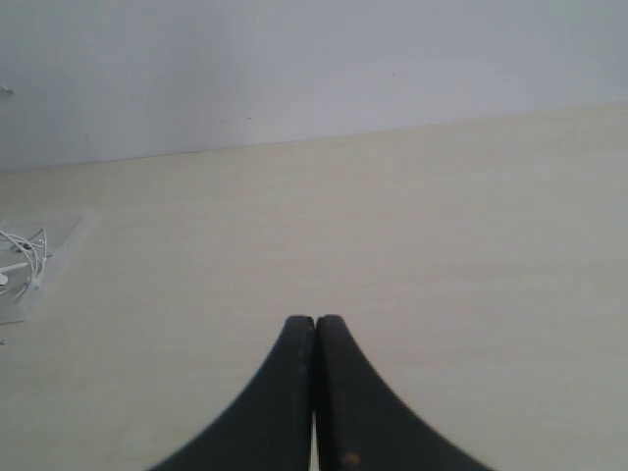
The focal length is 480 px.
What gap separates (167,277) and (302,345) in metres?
0.402

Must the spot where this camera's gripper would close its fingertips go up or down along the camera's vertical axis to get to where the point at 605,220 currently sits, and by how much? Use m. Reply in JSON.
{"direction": "up", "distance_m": 0.030}

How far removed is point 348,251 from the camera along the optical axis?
0.472 meters

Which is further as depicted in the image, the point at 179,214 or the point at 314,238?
the point at 179,214

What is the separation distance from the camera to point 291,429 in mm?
71

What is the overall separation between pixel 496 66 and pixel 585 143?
15.1 centimetres

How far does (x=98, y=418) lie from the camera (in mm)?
342

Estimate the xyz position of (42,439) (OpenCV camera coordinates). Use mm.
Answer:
(-185, 153, 334)

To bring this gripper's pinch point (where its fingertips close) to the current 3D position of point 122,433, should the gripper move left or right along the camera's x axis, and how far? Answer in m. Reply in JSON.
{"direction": "left", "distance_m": 0.130}

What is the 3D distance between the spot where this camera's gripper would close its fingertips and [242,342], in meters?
0.280

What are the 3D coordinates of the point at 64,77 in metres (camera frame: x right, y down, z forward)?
(-0.344, -0.193, 0.677)

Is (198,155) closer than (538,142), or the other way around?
(538,142)

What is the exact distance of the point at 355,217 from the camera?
52.2cm

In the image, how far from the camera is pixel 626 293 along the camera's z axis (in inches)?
14.87

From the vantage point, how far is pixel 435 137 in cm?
67.2

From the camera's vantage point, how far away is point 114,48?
0.652 m

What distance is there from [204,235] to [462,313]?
0.937 ft

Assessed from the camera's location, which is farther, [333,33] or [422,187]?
[333,33]

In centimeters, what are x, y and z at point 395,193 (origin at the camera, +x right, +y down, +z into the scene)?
(9.6, -2.6, 55.5)

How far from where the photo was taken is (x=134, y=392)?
0.359 m

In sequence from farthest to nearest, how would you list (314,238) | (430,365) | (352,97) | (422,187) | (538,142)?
(352,97), (538,142), (422,187), (314,238), (430,365)

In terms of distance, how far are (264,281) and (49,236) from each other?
28.9 centimetres

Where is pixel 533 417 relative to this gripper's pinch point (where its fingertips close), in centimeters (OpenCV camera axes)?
(13.4, 9.0, 18.0)

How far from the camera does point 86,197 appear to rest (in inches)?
25.41

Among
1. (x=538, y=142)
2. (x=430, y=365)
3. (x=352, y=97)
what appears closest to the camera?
(x=430, y=365)

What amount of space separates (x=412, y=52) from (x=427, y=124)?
4.17 inches

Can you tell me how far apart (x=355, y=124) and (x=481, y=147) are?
17.7 centimetres
